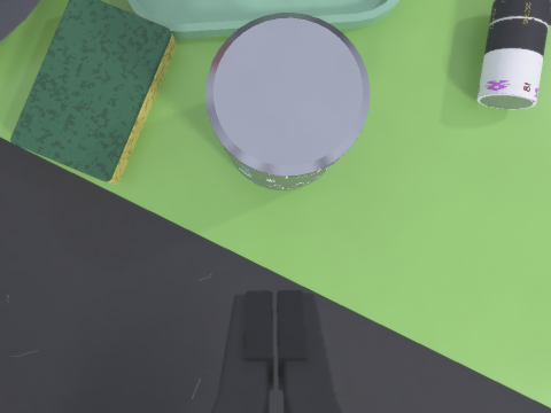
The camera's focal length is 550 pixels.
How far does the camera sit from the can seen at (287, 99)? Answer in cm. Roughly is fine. 24 centimeters
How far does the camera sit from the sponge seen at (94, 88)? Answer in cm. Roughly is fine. 33 centimeters
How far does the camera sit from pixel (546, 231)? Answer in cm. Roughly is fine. 35 centimeters
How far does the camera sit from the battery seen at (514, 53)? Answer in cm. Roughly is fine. 32 centimeters
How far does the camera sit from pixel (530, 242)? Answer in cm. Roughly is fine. 35 centimeters
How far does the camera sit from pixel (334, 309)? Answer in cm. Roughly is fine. 35 centimeters
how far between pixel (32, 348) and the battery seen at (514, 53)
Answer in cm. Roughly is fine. 35 centimeters
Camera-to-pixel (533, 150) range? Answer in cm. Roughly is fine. 35 centimeters
